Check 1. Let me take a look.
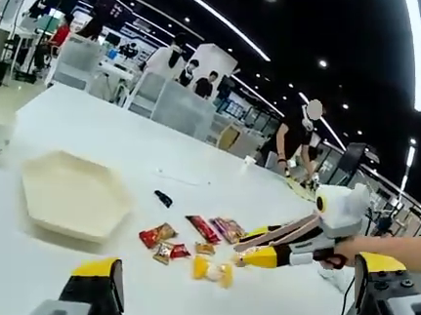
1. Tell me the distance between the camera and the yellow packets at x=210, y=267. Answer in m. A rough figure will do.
Depth: 0.32 m.
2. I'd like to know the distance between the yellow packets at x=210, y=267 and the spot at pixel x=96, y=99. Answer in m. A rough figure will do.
That's roughly 0.96 m.
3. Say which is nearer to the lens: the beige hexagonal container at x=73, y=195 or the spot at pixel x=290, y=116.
Pretty sure it's the beige hexagonal container at x=73, y=195.
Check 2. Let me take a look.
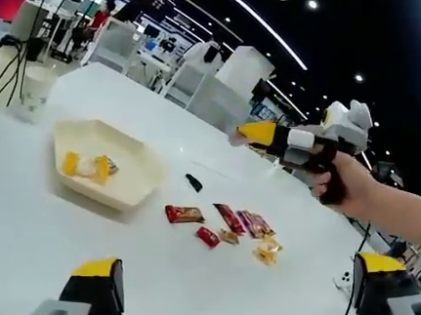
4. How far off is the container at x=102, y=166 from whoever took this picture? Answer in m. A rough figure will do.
Looks like 0.30 m.
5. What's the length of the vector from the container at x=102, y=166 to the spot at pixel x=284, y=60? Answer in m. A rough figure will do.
About 5.59 m apart.
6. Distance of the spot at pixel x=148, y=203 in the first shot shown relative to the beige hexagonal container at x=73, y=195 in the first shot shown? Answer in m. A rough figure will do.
Roughly 0.17 m in a straight line.
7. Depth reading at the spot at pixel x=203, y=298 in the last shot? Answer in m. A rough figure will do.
0.23 m from the camera.
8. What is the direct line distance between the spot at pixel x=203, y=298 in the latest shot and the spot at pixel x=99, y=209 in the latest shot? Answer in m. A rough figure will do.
That's roughly 0.18 m.
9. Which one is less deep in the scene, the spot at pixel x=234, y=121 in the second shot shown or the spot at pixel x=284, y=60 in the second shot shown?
That would be the spot at pixel x=234, y=121 in the second shot shown.
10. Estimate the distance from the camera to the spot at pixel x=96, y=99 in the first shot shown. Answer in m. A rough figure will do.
The depth is 0.91 m.
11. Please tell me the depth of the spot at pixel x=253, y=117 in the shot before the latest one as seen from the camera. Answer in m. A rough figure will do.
That's 5.14 m.
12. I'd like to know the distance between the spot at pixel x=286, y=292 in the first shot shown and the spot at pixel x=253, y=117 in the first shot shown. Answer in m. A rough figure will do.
Somewhere around 5.06 m.
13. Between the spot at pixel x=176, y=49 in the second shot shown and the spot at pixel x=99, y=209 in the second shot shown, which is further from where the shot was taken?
That would be the spot at pixel x=176, y=49 in the second shot shown.
